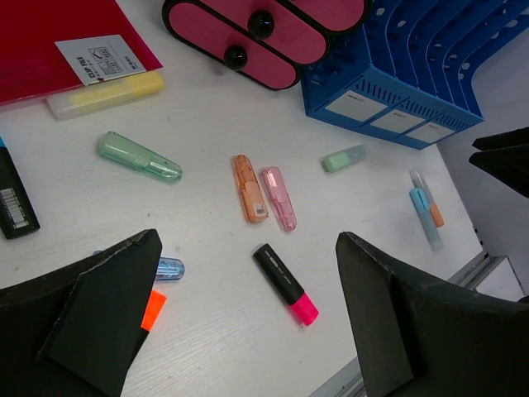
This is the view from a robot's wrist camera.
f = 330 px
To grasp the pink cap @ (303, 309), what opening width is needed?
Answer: 3.1 cm
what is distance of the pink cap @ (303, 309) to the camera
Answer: 37.4 cm
